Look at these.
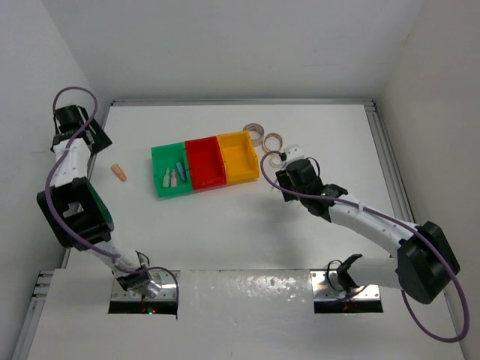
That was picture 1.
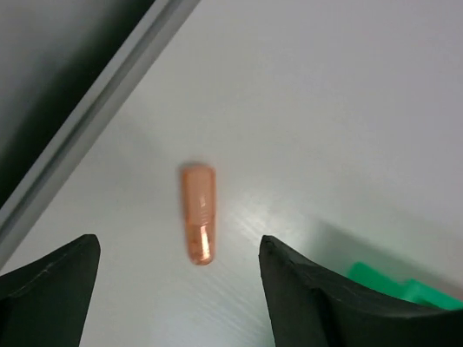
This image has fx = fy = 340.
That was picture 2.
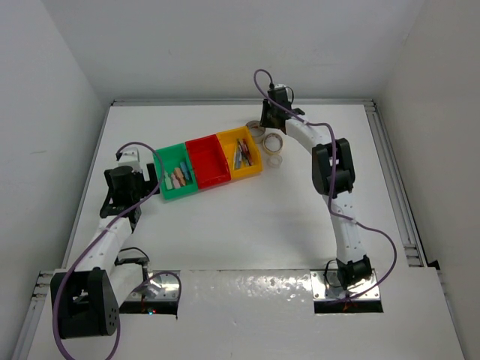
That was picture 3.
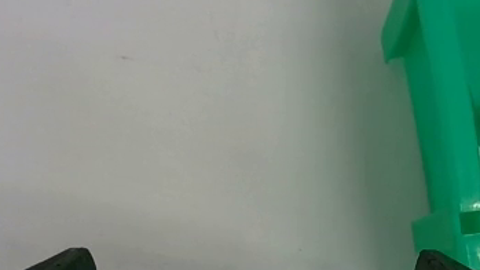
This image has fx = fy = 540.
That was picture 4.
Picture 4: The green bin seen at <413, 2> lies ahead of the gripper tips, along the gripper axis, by 4in.
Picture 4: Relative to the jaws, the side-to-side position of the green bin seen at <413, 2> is 2in to the right.
